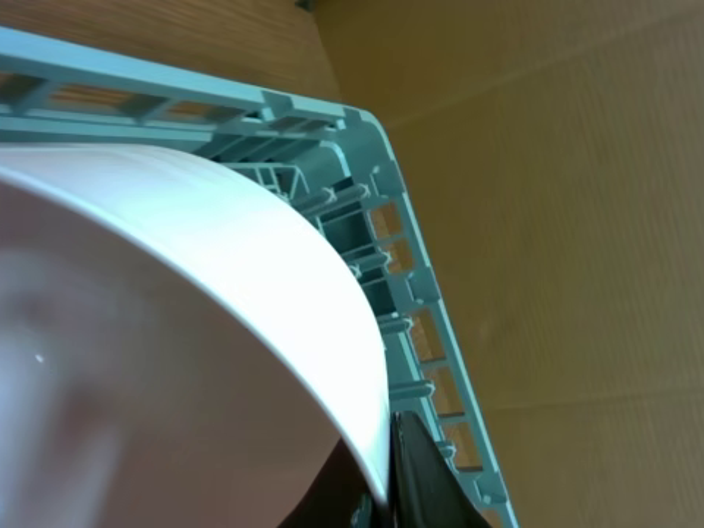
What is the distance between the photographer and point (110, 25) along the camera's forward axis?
0.319m

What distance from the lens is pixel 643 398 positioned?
500 millimetres

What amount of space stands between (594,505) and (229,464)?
57.6cm

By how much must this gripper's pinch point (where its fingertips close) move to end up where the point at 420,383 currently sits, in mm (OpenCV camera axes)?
(47, 59, 274)

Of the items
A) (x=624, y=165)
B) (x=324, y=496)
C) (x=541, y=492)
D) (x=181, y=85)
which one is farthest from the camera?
(x=541, y=492)

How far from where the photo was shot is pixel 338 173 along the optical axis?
1.345 ft

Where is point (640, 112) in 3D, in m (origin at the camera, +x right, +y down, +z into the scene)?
(0.285, -0.150, 0.448)

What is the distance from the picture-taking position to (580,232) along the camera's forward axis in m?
0.495

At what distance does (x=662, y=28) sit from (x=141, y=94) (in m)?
0.465

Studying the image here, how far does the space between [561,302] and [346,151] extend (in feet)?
0.984

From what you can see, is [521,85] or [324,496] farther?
[521,85]

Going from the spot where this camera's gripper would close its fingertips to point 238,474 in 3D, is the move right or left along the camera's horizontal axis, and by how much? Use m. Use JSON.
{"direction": "left", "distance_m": 0.038}

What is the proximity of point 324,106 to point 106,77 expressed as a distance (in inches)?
6.32

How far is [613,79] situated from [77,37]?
457mm

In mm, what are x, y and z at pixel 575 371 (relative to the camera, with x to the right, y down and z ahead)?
(257, 124, 528)

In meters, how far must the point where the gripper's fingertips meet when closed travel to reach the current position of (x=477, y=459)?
0.360

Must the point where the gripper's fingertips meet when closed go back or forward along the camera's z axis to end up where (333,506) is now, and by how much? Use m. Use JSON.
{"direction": "back", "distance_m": 0.036}

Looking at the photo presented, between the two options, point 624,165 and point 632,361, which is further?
point 632,361

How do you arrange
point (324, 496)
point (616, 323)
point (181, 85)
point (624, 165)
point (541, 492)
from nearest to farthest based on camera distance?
point (324, 496) < point (181, 85) < point (624, 165) < point (616, 323) < point (541, 492)

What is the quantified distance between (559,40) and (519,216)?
0.184 m

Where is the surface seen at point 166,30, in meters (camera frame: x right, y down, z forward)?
(-0.137, -0.174, 0.361)

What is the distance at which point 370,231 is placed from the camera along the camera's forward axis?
0.410 meters

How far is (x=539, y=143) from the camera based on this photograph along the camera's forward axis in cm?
49.6

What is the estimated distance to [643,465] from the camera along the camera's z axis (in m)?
0.515

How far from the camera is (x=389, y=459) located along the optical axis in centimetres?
7.4

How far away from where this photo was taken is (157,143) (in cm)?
24.9

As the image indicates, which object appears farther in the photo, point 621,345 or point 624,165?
point 621,345
